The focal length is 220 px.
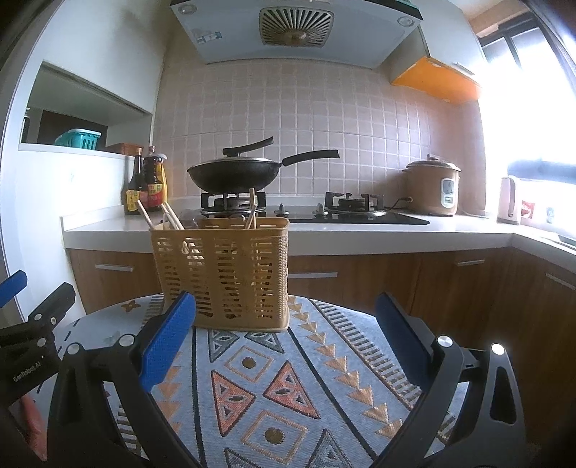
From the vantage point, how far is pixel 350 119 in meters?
0.937

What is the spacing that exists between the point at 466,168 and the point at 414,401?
138.6cm

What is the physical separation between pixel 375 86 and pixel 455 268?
961mm

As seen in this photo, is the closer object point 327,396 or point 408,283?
point 327,396

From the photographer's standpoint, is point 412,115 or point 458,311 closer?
point 458,311

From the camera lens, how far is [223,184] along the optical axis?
0.621 metres

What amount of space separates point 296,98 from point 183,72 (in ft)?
2.059

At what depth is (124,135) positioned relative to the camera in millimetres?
854

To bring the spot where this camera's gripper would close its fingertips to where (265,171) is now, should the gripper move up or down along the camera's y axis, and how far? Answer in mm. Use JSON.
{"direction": "up", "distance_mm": 222}

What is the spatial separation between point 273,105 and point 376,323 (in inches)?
38.49

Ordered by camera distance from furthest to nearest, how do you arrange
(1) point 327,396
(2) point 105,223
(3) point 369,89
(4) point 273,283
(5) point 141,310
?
(3) point 369,89, (2) point 105,223, (5) point 141,310, (4) point 273,283, (1) point 327,396

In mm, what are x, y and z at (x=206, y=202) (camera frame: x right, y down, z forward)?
(-280, -111, 727)

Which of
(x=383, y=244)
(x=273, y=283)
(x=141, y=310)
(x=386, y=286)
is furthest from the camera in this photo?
(x=386, y=286)

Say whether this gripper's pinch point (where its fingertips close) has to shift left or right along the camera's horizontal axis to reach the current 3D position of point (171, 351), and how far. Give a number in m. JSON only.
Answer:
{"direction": "left", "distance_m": 0.052}

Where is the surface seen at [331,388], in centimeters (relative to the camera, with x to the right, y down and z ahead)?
(4.5, 15.8, 18.5)

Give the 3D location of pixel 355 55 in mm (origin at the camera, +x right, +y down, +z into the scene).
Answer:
(335, -879, 790)

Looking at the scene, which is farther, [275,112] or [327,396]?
[275,112]

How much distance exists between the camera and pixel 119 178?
690 millimetres

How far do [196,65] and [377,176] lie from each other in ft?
3.609

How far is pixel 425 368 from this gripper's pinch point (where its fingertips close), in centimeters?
8.8

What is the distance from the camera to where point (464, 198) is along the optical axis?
39.89 inches

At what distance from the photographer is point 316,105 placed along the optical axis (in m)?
0.916

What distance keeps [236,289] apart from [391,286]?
38.2cm

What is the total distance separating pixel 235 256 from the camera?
0.840 ft

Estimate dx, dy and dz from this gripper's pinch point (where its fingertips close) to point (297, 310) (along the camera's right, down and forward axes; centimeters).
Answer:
(1.5, 8.3, 20.4)

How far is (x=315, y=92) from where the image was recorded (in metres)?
0.901

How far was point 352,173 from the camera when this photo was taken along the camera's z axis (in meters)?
0.992
